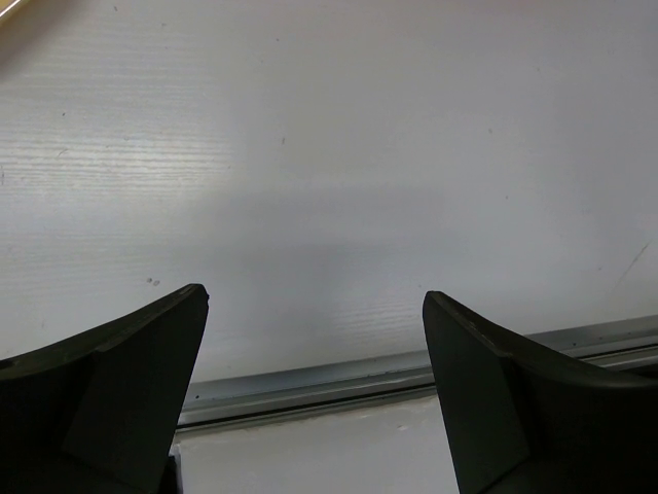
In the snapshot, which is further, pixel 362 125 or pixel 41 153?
pixel 362 125

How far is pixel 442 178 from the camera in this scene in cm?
34.8

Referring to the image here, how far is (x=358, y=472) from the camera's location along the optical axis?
1.174 feet

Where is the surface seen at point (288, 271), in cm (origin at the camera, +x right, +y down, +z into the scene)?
(-3.2, 1.6, 32.1)

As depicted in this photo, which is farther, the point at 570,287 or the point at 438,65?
the point at 570,287

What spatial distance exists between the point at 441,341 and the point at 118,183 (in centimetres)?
25.0

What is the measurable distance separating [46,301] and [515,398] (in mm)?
306

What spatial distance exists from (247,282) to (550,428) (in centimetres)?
26.9

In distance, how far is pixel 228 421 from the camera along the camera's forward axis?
326 mm

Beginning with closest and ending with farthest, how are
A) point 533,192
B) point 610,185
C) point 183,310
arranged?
point 183,310
point 533,192
point 610,185

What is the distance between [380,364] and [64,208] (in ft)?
0.90

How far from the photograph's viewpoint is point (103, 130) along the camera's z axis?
0.27m

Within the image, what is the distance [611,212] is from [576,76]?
0.14 metres

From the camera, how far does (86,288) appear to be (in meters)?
0.28

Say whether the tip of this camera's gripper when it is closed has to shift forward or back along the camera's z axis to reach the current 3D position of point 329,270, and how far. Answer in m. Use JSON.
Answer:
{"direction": "forward", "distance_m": 0.181}

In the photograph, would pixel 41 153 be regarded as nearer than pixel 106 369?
No

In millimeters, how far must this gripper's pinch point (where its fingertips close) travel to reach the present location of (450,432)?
64

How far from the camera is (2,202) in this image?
0.860 ft

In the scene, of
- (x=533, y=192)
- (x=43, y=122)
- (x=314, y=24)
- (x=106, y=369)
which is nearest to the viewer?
(x=106, y=369)

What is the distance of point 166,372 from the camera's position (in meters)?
0.12

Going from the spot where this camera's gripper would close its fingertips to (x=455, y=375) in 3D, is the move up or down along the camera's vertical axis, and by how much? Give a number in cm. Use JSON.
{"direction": "down", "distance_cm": 1.8}

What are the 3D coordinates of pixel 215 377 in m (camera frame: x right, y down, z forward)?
(-0.089, 0.099, 0.317)

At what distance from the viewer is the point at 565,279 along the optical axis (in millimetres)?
401

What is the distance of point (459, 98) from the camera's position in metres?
0.34

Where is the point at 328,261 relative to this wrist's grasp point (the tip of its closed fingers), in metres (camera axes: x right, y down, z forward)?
(0.006, -0.008, 0.180)

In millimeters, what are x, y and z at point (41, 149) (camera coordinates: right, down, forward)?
(-190, -67, 264)

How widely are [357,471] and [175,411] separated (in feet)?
0.94
